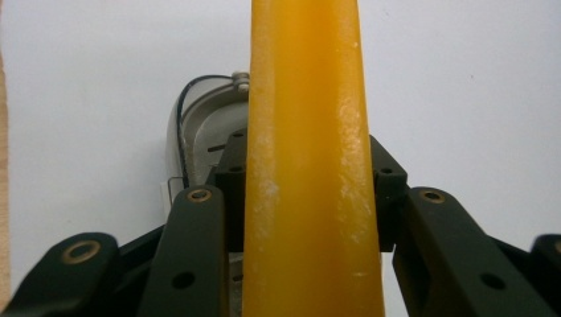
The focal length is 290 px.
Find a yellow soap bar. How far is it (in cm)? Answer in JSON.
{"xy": [312, 274], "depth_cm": 6.8}
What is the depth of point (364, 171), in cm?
7.4
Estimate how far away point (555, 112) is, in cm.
28.4
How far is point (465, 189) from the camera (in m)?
0.224
